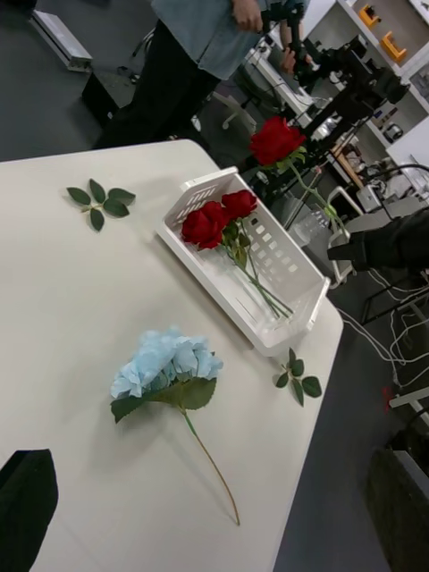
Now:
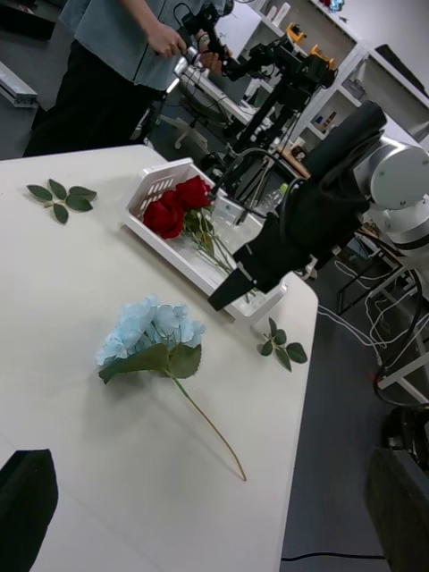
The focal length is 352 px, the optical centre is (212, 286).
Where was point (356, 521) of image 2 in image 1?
[342, 537]
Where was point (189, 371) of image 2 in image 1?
[201, 402]
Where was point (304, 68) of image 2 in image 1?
[372, 81]
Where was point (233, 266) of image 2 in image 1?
[262, 284]
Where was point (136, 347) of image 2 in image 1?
[151, 384]
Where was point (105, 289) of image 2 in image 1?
[129, 306]
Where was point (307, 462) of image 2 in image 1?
[304, 471]
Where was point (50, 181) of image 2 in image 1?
[91, 182]
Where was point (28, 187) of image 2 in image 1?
[67, 189]
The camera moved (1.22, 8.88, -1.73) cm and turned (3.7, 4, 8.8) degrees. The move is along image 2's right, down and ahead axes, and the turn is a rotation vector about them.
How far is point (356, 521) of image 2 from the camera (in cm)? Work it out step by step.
In image 1: (342, 537)
Lens distortion: too large to triangulate
Depth: about 159.2 cm
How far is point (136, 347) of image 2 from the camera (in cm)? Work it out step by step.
In image 1: (151, 384)
Lens distortion: small
With the camera's turn undone = (151, 384) rotated by (-3.7, -4, -8.8) degrees = (142, 421)
Disparity in y = 421 - 347 = 74 px
Pixels from centre = 421 - 286 = 135 px
Depth = (focal length * move down - pixels from centre * move ahead) / disparity = (352 * 8.88 - 135 * (-1.73)) / 74 = (3125.76 - (-233.55)) / 74 = 3359.31 / 74 = 45.4 cm
